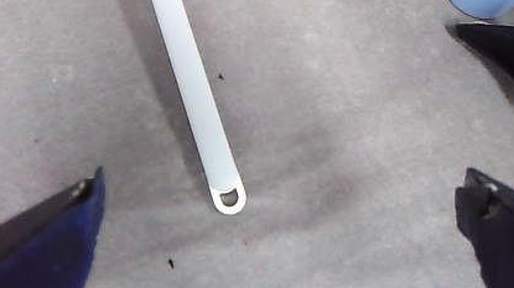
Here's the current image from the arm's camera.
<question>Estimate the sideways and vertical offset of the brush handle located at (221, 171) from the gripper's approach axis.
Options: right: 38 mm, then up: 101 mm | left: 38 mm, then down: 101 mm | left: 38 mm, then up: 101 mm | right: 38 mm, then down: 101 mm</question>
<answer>left: 38 mm, then down: 101 mm</answer>
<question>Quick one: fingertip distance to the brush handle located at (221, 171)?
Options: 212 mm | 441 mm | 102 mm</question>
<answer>212 mm</answer>
